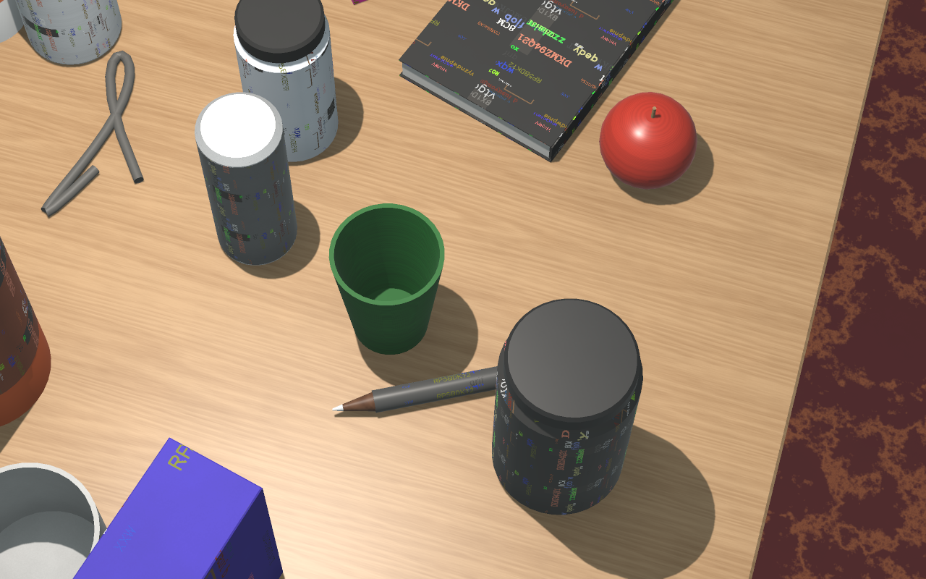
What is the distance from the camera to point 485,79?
1241 millimetres

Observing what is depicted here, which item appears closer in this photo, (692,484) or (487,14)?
(692,484)

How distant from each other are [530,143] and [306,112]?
0.524 ft

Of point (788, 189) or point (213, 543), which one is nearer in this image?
point (213, 543)

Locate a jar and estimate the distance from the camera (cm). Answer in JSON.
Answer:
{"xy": [290, 69], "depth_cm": 112.9}

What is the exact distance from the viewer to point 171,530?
3.149 feet

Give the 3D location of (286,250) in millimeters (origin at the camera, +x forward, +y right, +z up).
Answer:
(1192, -117, 26)

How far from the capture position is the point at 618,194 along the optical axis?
4.015ft

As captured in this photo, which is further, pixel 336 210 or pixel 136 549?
pixel 336 210

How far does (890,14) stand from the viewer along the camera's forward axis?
2.147 metres

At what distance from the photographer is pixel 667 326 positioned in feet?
3.868

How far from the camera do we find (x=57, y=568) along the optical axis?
43.13 inches

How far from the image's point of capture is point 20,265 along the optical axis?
47.00 inches

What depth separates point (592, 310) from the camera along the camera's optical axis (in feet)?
3.347

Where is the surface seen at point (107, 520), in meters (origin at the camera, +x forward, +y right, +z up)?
(1.114, -0.219, -0.142)

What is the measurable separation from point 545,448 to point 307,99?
294mm

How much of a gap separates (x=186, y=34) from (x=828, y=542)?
36.06 inches

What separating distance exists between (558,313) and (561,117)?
9.70 inches
